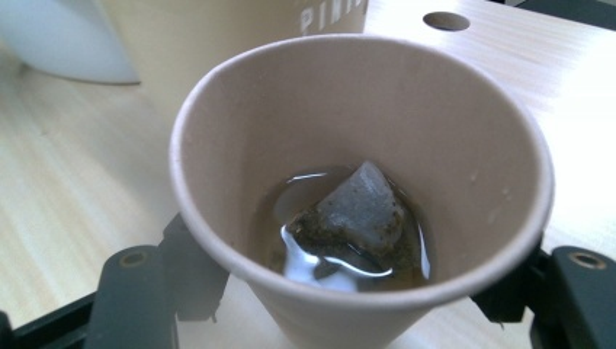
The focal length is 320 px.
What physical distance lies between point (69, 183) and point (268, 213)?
0.16m

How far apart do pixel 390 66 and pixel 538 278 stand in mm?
64

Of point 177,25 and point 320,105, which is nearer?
point 320,105

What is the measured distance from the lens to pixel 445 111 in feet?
0.28

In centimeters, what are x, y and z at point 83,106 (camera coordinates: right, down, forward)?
(-18.3, -5.5, 25.6)

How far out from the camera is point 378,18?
0.35m

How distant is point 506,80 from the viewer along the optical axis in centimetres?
26.8

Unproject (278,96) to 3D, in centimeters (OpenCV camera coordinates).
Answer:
(-0.9, -2.3, 9.5)

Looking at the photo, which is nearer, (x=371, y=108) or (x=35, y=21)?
(x=371, y=108)

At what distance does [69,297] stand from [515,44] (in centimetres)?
40.5

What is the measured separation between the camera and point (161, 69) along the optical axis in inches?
6.14

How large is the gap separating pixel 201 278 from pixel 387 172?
7.9 cm

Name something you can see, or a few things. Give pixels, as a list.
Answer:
- soaked tea bag (359, 211)

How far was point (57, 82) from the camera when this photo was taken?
281 mm

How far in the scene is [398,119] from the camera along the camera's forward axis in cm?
10.0

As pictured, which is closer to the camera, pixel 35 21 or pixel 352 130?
pixel 352 130

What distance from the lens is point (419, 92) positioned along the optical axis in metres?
0.09

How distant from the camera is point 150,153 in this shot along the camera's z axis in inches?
8.59
